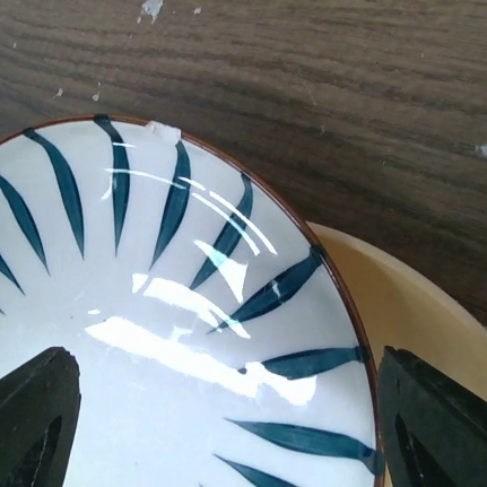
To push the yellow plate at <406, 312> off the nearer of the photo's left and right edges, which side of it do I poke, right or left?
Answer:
left
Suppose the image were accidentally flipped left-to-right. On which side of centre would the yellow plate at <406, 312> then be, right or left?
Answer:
left
